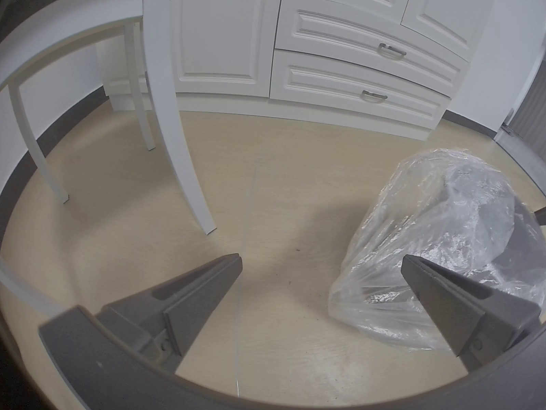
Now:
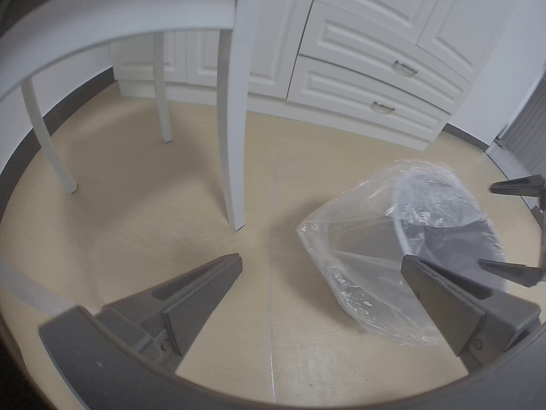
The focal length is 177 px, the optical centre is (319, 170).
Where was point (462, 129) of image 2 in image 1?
[465, 116]
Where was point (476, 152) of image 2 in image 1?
[484, 140]
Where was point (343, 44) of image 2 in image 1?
[320, 32]
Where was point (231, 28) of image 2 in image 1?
[141, 16]
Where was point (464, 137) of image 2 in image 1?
[469, 125]
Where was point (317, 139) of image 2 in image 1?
[304, 136]
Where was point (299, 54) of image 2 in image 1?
[276, 48]
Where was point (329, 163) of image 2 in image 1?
[316, 159]
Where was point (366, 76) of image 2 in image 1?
[350, 64]
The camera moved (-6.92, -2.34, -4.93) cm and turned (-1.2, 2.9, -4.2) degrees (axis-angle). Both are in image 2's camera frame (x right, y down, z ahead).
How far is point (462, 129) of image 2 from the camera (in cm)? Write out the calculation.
Same point in image 1: (465, 116)
Lens distortion: too large to triangulate
Depth ≈ 149.6 cm
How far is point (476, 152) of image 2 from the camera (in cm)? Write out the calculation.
Same point in image 1: (484, 140)
Lens distortion: too large to triangulate
Depth ≈ 151.6 cm
